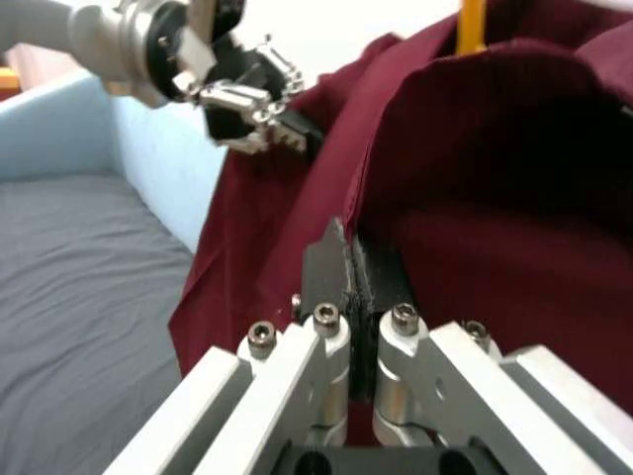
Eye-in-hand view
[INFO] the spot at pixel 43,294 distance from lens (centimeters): 80.8
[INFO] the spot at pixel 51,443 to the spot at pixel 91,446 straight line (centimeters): 7.1
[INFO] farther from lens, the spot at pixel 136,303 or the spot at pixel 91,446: spot at pixel 136,303
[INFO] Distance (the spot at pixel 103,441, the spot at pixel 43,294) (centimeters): 40.2
